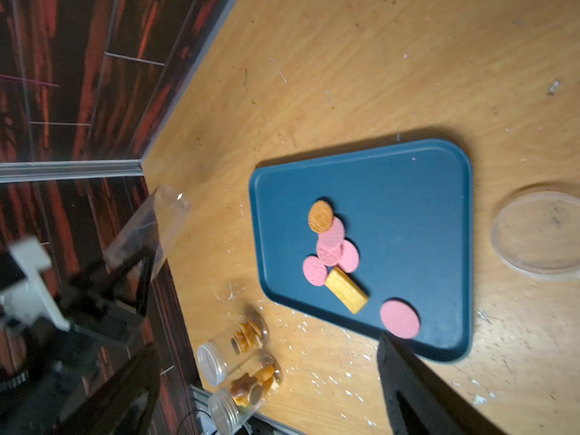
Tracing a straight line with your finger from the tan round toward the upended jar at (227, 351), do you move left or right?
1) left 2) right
1)
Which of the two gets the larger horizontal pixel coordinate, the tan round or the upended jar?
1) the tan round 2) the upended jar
1)
